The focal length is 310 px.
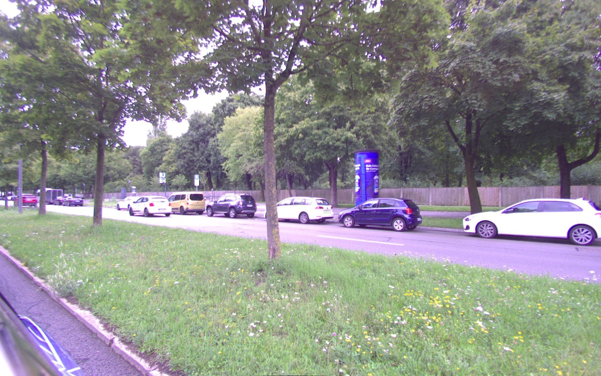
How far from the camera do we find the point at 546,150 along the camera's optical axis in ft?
61.9

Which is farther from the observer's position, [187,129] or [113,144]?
[187,129]

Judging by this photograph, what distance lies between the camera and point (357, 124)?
22.3 metres

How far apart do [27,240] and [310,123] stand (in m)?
16.7

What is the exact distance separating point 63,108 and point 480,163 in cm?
2250

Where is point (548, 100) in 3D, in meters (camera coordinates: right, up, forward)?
(8.40, 2.79, 10.38)

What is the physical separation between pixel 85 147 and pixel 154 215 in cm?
1169

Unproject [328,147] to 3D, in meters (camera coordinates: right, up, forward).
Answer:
(2.38, 2.80, 22.85)

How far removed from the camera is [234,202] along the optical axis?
823 inches

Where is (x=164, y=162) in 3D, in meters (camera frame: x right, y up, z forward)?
(-29.60, 5.36, 70.21)

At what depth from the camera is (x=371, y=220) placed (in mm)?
14263

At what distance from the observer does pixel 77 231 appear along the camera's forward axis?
1008cm

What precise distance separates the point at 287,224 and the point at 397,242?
843 centimetres

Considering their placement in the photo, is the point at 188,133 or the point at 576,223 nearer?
the point at 576,223

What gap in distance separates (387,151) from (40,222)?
23.1 meters

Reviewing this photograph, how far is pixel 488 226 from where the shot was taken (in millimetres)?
11596

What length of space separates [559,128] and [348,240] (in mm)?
13830

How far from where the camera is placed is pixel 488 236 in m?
11.5

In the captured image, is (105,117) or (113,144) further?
(113,144)

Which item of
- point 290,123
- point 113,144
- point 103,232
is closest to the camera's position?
point 103,232

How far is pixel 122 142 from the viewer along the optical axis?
388 inches

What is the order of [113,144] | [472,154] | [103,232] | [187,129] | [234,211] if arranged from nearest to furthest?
1. [103,232]
2. [113,144]
3. [472,154]
4. [234,211]
5. [187,129]

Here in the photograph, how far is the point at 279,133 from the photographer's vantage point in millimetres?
24140
